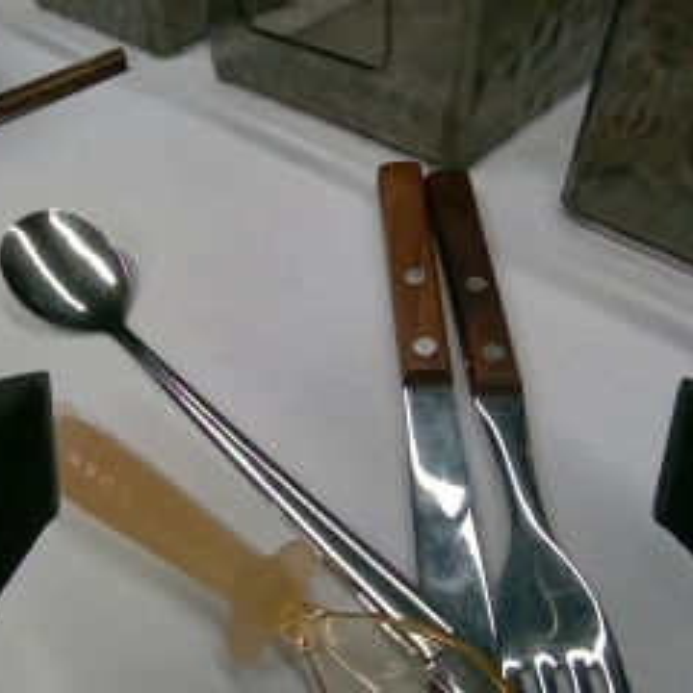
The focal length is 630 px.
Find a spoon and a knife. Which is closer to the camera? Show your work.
Spoon: pixel (64, 267), depth ≈ 20.1 cm
Knife: pixel (451, 570), depth ≈ 13.4 cm
Comparison: 13.4 < 20.1
Answer: knife
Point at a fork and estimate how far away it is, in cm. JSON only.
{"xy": [558, 656], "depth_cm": 12.2}
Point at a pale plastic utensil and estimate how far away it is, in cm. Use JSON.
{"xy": [371, 654], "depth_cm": 12.2}
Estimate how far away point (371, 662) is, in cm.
12.1
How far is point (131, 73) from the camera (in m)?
0.324
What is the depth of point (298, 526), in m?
0.148
